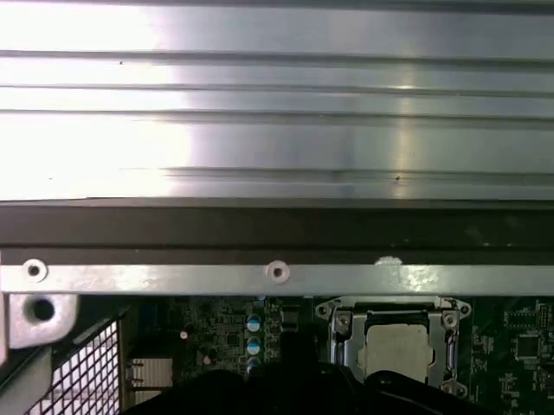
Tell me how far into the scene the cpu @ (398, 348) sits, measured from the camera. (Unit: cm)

~21.9 cm.

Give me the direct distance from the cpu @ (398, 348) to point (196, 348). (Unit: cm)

~13.2 cm.

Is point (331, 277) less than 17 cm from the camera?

Yes.

